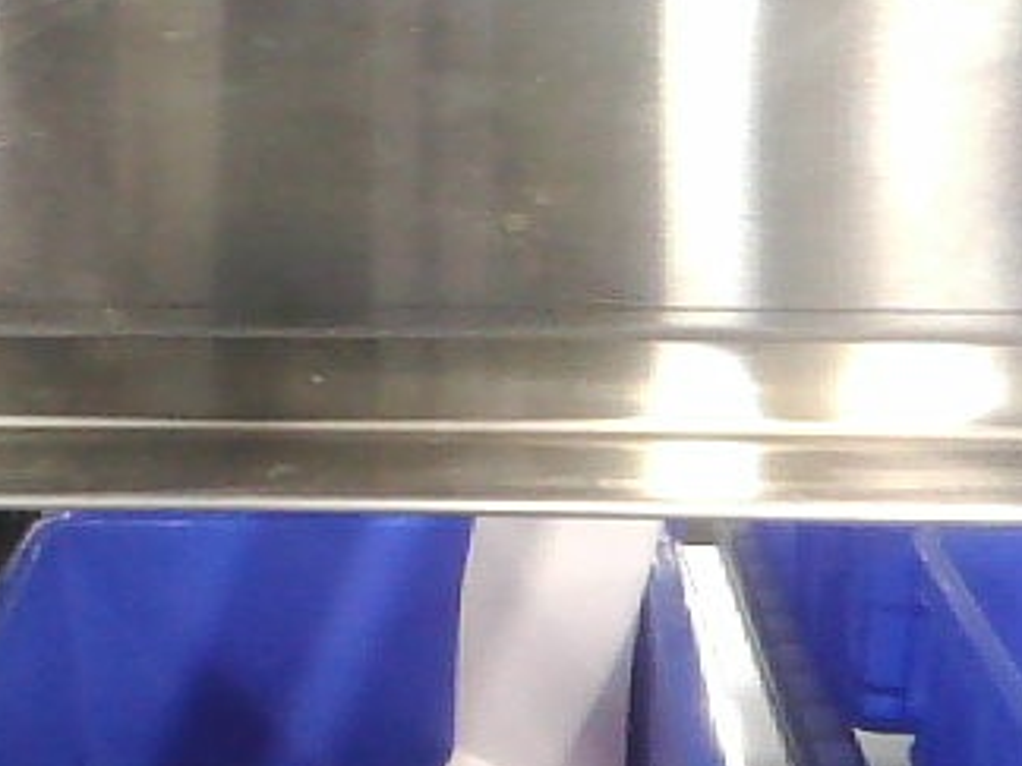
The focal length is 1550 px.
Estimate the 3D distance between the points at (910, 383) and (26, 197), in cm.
15.8
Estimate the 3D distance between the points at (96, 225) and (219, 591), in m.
0.66
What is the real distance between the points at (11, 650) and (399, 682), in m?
0.23
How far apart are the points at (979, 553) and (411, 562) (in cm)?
32.0
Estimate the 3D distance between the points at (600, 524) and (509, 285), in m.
0.59
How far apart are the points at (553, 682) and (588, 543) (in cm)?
8.3
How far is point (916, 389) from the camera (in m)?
0.28
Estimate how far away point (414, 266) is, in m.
0.24
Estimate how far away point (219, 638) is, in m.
0.88
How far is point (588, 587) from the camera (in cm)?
80.8
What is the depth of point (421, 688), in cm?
87.8
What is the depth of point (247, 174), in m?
0.24
